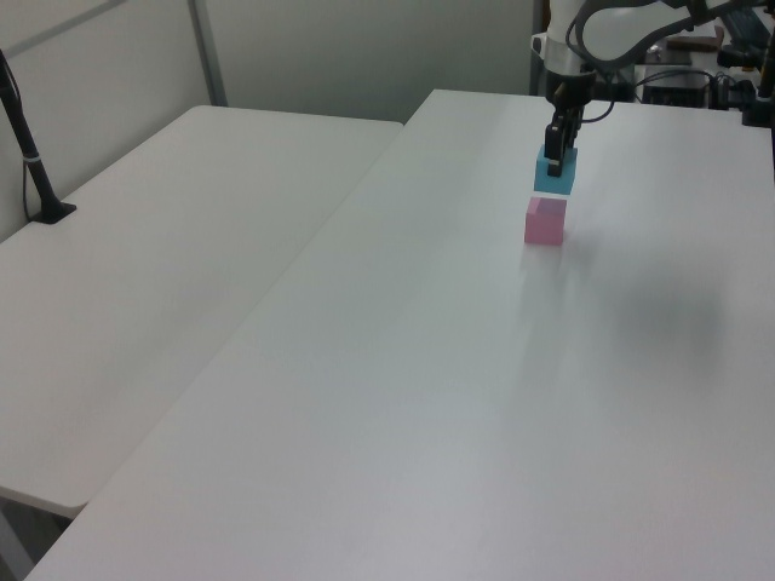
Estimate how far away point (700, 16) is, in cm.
90.3
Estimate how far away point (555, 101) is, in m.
1.158
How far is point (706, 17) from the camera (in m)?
0.902
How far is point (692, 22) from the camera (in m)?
0.911
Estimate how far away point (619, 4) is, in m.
0.942
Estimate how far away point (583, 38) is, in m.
0.981
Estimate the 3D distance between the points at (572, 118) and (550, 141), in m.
0.055
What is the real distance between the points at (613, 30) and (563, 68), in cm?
16.3
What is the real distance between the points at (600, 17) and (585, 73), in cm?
16.2
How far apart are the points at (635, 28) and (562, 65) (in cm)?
17.8
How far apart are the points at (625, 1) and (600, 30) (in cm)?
4.5
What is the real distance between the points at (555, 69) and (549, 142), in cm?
11.2
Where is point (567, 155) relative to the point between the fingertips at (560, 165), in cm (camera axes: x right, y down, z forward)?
1.6, -1.9, 1.5
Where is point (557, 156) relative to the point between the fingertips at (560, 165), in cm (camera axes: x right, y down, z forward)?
-2.2, -0.1, -7.6
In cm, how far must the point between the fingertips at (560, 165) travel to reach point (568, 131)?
8.5
